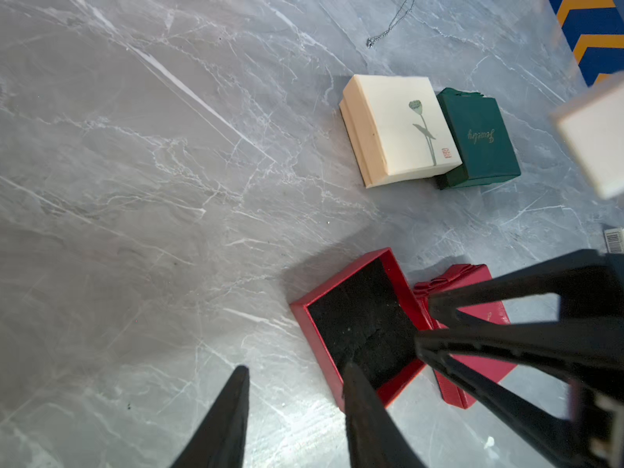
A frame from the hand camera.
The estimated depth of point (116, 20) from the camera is 188 mm.
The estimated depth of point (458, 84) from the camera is 340 mm.
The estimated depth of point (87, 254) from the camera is 152 mm.
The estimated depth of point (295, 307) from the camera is 186 mm.
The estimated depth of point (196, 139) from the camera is 194 mm.
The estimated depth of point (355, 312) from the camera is 200 mm.
